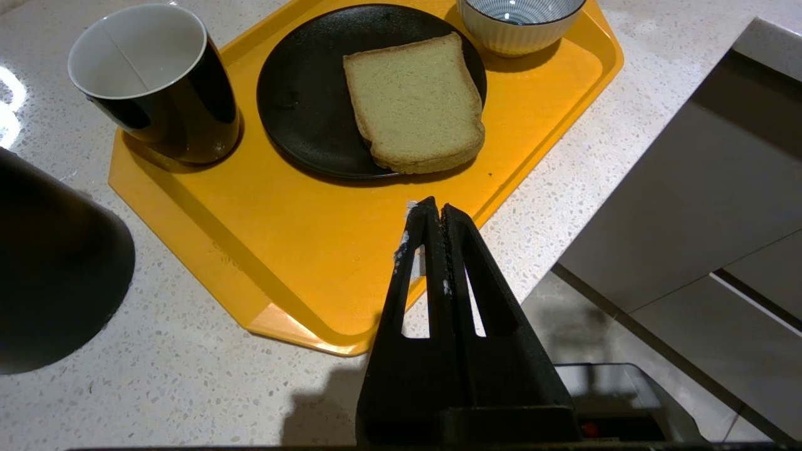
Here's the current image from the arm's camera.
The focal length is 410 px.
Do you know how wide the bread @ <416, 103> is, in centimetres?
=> About 10.5cm, judging by the image.
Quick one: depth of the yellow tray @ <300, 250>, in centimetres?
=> Looks like 31.8cm.
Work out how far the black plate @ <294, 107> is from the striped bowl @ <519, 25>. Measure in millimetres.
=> Roughly 204mm.
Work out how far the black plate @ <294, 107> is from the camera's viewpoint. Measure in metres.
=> It's roughly 0.365m from the lens.
